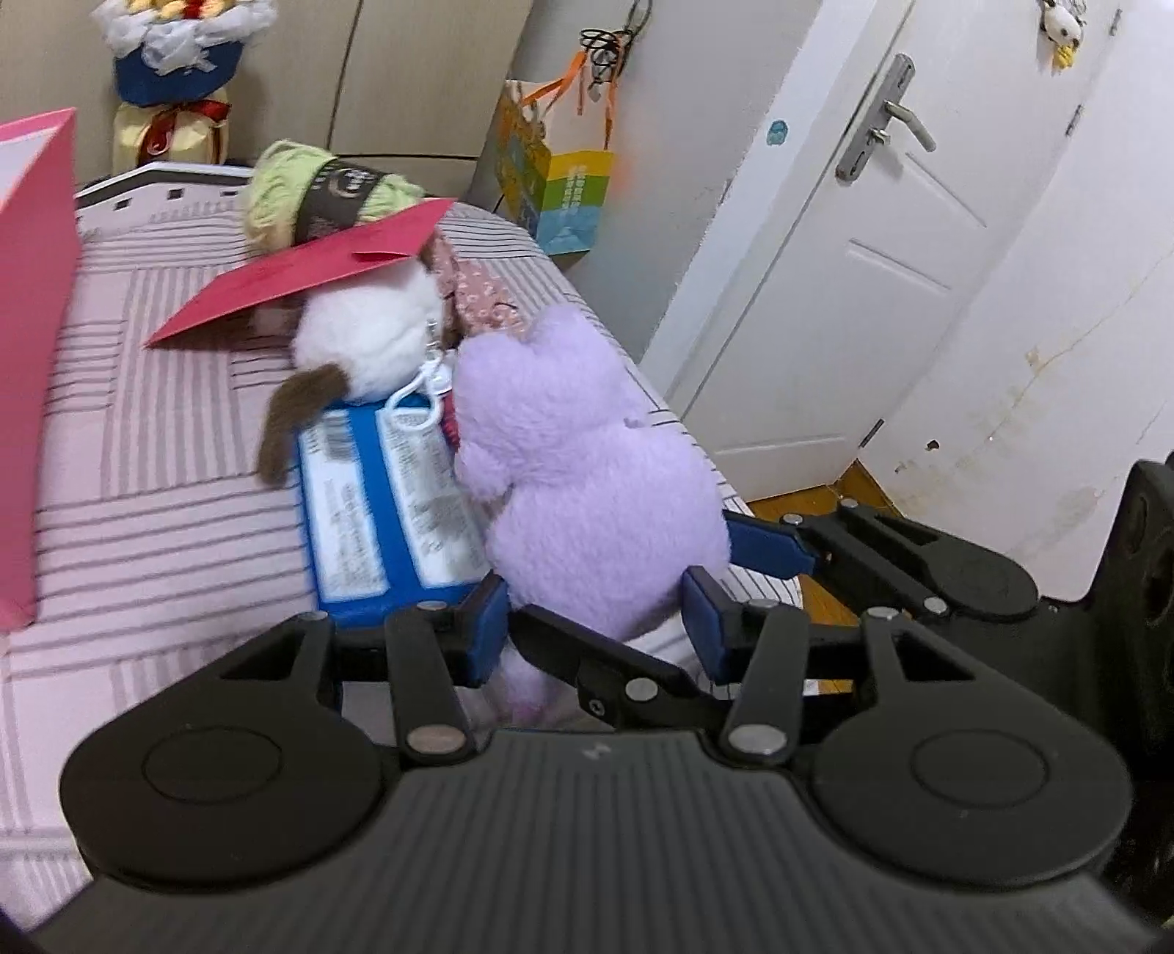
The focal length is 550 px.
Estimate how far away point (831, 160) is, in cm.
63.0
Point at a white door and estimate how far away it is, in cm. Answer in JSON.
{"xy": [866, 279], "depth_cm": 87.5}
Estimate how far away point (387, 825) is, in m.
0.044
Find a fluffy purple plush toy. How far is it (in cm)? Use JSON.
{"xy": [588, 478], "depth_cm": 15.2}
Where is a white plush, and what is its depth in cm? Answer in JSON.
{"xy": [367, 338], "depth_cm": 22.0}
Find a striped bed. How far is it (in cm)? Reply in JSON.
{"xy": [147, 514], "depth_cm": 17.4}
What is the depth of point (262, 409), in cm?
23.8
